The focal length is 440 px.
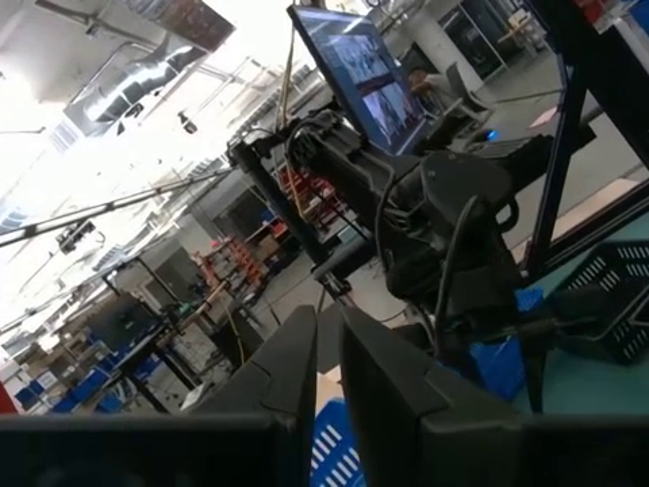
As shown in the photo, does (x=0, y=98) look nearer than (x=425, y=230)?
No

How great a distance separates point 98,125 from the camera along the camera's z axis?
4008 mm

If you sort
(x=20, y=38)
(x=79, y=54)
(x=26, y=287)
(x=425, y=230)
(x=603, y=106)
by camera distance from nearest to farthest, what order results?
(x=425, y=230) → (x=603, y=106) → (x=20, y=38) → (x=79, y=54) → (x=26, y=287)

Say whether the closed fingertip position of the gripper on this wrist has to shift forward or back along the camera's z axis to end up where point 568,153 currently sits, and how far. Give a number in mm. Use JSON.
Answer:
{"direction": "forward", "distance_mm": 541}

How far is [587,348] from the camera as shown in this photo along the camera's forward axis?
491 mm

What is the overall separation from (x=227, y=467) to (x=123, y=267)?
518.2cm

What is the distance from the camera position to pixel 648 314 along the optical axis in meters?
0.435

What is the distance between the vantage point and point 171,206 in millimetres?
4942

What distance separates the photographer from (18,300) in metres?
4.273

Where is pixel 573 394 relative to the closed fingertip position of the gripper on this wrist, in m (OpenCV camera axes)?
(0.258, 0.137, 0.365)

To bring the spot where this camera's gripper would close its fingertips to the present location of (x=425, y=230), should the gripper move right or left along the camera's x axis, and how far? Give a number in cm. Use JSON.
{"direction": "right", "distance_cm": 9.3}

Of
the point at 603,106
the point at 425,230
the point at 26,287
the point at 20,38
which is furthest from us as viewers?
the point at 26,287

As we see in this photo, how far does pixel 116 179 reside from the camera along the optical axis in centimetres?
467.7

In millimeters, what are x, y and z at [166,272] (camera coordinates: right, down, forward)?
(-1793, 330, 4842)

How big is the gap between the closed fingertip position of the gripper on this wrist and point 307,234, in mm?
1071

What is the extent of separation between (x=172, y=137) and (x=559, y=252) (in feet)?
15.477

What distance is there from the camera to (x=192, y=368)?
4.432m

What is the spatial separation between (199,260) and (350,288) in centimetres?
398.2

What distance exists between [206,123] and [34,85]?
6.037 ft

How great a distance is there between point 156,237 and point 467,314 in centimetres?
492.1

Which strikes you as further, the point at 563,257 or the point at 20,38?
the point at 20,38

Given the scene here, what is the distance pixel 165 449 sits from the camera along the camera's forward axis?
1.34 inches

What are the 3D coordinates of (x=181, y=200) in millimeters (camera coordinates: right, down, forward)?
(-1664, -496, 4982)

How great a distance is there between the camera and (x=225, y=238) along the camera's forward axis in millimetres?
5016

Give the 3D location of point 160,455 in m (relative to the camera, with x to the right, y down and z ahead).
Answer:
(-0.013, 0.017, 0.034)

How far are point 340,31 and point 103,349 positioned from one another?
390.0cm

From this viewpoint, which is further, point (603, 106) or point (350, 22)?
point (350, 22)
